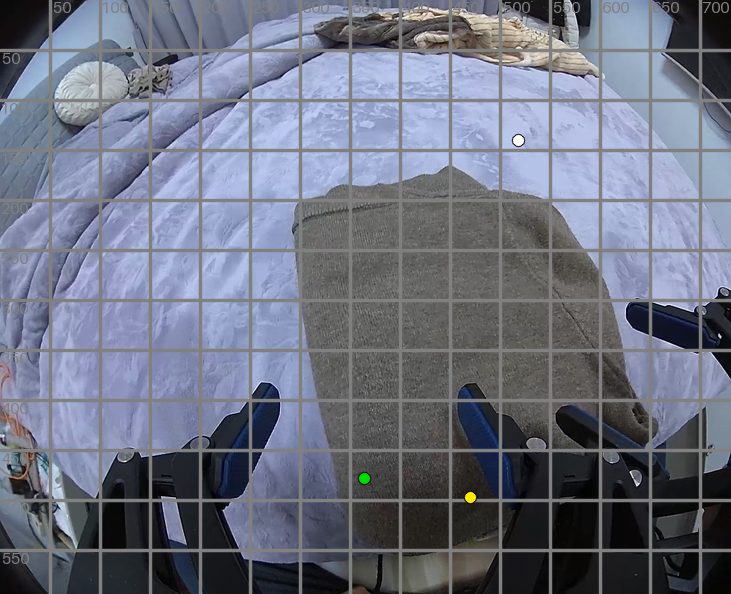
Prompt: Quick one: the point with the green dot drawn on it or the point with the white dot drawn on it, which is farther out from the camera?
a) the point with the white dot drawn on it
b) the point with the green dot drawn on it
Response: a) the point with the white dot drawn on it

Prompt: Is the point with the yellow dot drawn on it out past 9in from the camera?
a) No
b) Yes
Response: a) No

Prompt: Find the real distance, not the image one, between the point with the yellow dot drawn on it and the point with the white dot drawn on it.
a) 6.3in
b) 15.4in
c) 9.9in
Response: b) 15.4in

